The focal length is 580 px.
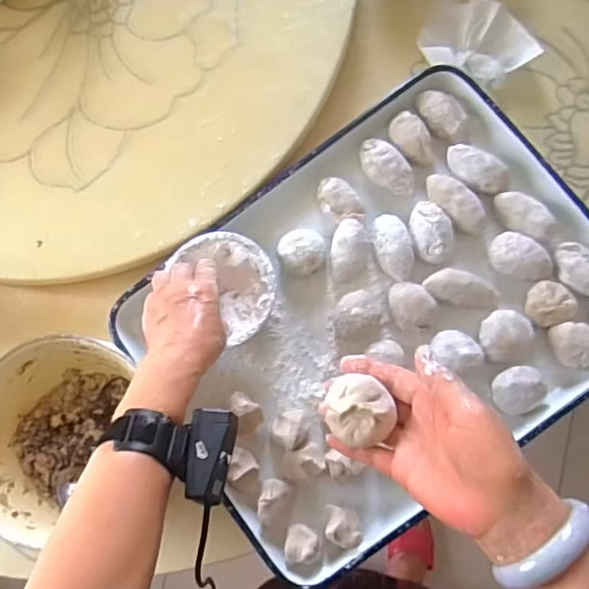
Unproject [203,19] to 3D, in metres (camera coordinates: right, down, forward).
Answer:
(-0.103, -0.299, 0.658)

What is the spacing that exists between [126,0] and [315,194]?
12.20 inches

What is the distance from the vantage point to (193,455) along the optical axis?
0.423 meters

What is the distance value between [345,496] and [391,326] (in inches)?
7.13

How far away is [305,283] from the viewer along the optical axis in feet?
2.032

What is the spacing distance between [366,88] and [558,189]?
23.2 centimetres

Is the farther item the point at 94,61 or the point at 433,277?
the point at 94,61

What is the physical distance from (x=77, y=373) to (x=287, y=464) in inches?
9.84

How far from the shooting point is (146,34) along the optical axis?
2.165 ft

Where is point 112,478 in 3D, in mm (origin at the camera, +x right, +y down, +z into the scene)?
(-128, 130, 387)

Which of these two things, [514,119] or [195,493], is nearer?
[195,493]

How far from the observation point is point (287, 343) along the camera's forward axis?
0.611 meters

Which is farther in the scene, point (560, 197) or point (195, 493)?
point (560, 197)

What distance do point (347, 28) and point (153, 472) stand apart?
50.0 centimetres

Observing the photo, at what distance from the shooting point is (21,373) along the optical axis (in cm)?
57.2

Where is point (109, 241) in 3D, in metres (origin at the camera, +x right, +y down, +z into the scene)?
(-0.201, -0.054, 0.617)

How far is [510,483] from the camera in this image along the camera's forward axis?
1.092 feet

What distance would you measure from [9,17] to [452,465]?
68.0cm

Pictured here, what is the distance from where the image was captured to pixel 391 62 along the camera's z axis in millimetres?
675

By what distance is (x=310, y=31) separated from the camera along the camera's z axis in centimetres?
64.4

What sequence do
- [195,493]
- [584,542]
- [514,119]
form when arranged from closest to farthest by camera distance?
[584,542], [195,493], [514,119]

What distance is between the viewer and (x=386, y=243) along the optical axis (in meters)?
0.601

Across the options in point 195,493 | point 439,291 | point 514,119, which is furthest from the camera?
point 514,119
